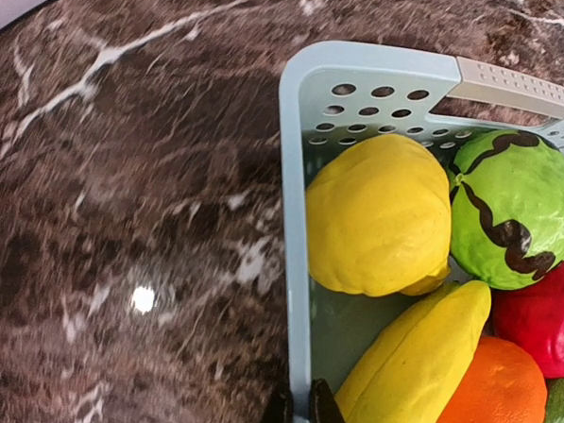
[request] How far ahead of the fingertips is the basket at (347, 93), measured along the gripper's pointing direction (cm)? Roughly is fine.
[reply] Still 6 centimetres.
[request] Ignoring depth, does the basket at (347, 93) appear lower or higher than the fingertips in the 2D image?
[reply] The basket at (347, 93) is higher in the 2D image.
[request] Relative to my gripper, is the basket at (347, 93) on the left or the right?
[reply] Confirmed: right.
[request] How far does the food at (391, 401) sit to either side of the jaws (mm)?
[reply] That's 34 millimetres right.
